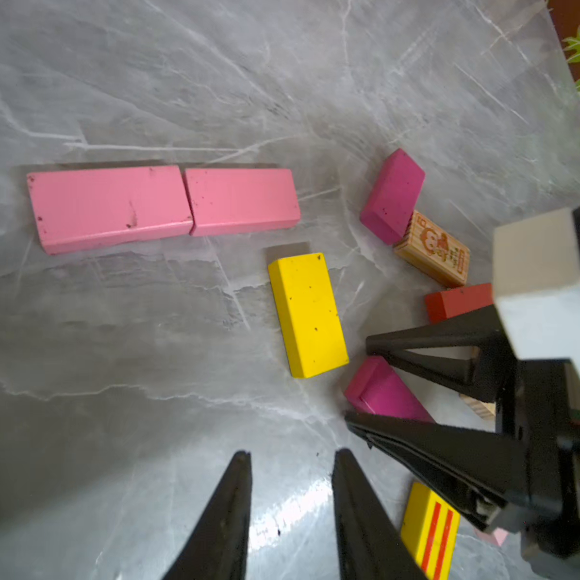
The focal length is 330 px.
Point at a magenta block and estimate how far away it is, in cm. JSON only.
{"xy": [392, 202], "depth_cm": 22.1}
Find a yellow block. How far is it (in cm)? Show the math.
Location: (311, 328)
Edge pixels: (280, 321), (336, 309)
Apparent size = √((336 - 280)² + (321 - 309)²) = 57 px
Physical size ≈ 3.2 cm
Depth = focal length × physical size / apparent size = 330 × 3.2 / 57 = 18.5 cm
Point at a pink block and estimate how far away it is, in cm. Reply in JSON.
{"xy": [97, 208], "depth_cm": 13.8}
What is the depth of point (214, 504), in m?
0.073
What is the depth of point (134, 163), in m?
0.163
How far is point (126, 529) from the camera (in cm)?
13.4
